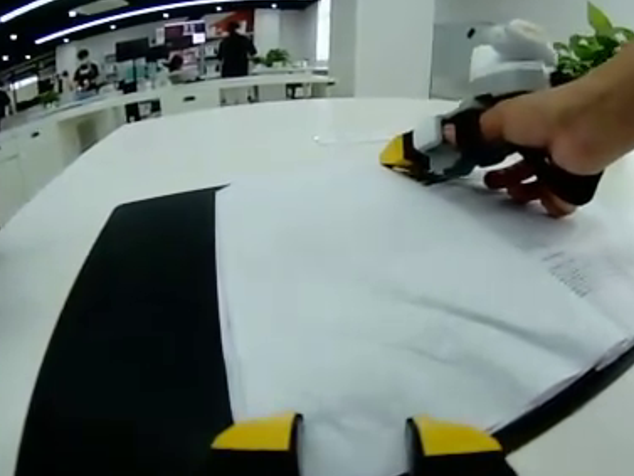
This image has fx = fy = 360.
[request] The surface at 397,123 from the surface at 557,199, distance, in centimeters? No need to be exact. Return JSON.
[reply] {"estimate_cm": 46}
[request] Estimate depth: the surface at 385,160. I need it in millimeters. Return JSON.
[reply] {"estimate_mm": 348}
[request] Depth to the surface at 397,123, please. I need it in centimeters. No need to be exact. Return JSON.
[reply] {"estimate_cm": 65}
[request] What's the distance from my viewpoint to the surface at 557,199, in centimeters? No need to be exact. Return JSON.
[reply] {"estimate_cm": 23}
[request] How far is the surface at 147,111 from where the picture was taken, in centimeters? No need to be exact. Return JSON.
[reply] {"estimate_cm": 467}
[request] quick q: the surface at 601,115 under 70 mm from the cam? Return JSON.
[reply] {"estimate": false}
